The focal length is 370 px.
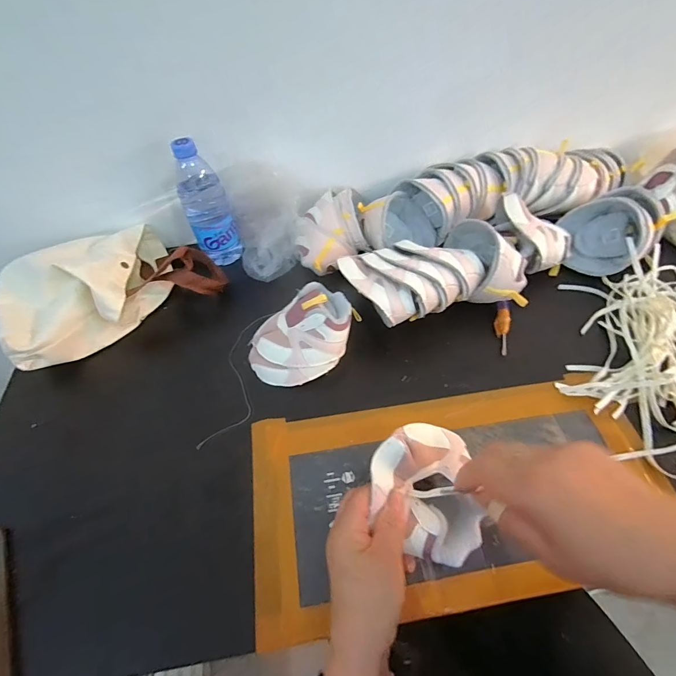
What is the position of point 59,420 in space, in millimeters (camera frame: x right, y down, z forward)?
(-377, 111, 499)

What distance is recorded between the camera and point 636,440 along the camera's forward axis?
16.31 inches

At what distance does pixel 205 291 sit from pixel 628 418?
0.58 metres

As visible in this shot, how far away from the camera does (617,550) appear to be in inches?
8.16

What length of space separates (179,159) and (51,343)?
302 millimetres

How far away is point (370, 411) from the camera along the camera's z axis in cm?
46.1

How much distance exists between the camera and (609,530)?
0.699 feet

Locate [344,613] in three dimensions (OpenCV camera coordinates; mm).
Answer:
(5, 214, 287)

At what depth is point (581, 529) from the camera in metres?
0.22

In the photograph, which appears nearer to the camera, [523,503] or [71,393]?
[523,503]

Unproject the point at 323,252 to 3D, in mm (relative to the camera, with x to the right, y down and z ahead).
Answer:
(-22, -131, 563)

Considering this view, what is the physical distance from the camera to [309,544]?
1.227 ft

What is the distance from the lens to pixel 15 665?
0.33 m

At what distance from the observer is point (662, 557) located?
0.654 ft

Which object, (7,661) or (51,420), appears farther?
(51,420)

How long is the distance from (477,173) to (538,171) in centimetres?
9.2

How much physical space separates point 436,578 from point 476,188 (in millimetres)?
546

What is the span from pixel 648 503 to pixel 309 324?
0.35 metres

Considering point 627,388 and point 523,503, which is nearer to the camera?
point 523,503

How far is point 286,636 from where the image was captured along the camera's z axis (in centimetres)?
33.1

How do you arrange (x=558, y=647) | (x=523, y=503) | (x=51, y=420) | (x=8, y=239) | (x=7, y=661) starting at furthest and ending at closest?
(x=8, y=239)
(x=51, y=420)
(x=558, y=647)
(x=7, y=661)
(x=523, y=503)

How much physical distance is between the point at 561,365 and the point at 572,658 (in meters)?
0.32

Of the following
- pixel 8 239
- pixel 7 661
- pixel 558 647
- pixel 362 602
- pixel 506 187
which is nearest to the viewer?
pixel 362 602
